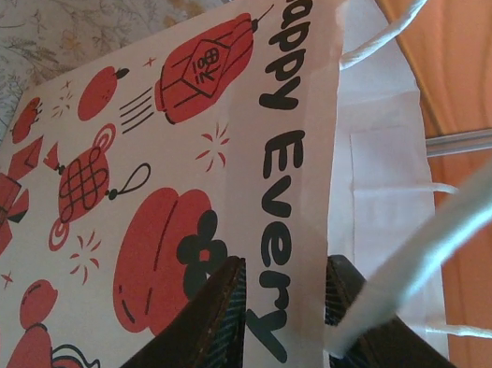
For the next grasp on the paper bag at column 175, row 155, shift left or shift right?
left
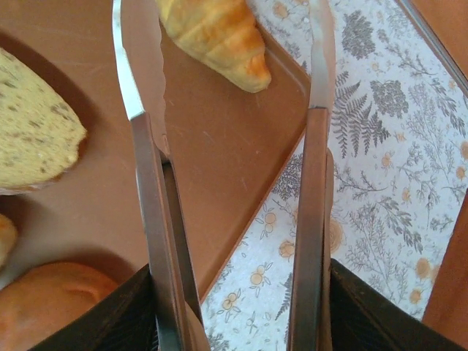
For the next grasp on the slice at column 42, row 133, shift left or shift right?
left
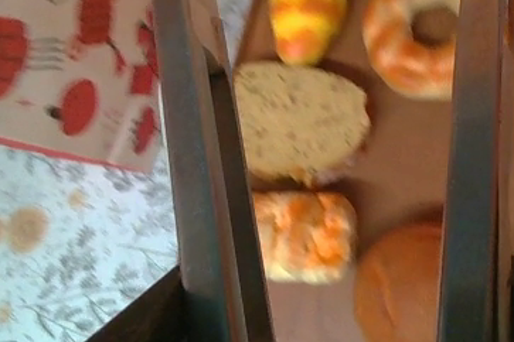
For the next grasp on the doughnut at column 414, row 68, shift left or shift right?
right
